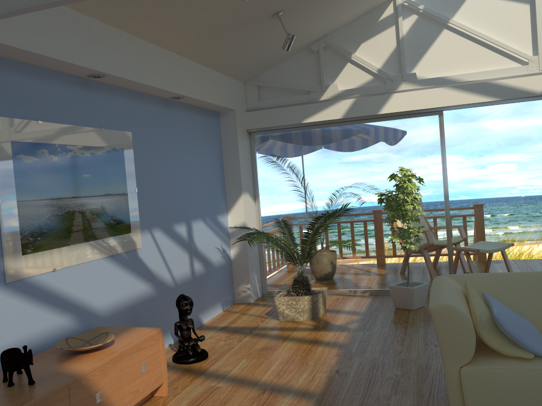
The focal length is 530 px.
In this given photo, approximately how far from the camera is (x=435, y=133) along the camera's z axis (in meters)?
5.75

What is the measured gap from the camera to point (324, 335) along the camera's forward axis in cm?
459

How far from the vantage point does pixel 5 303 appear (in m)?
2.95

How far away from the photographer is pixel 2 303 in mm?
2937

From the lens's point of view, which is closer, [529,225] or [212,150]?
[212,150]

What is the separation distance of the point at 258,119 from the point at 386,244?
6.71 ft

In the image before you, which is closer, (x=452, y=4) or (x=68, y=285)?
(x=68, y=285)

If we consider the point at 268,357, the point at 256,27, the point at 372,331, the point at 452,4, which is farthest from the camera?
the point at 452,4

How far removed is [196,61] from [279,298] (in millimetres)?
2407

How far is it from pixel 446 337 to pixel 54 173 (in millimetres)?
2542

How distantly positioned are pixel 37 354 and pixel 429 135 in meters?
4.39

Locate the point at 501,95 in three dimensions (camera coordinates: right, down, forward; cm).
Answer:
(233, -109, 542)

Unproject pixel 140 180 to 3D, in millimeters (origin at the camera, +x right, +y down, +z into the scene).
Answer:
(-1071, -188, 4375)

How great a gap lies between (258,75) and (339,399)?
4091mm

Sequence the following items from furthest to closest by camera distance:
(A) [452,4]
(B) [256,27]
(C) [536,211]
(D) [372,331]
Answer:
(C) [536,211] > (A) [452,4] > (B) [256,27] > (D) [372,331]

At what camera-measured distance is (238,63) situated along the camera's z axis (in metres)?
5.59

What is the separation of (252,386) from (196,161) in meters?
2.54

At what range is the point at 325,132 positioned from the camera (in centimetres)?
611

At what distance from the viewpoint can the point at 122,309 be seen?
4.01 m

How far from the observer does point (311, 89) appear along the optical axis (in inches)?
238

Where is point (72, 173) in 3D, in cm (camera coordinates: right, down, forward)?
(-133, -20, 356)

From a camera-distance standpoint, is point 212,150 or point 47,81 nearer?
point 47,81

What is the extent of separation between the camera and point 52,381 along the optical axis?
263 cm
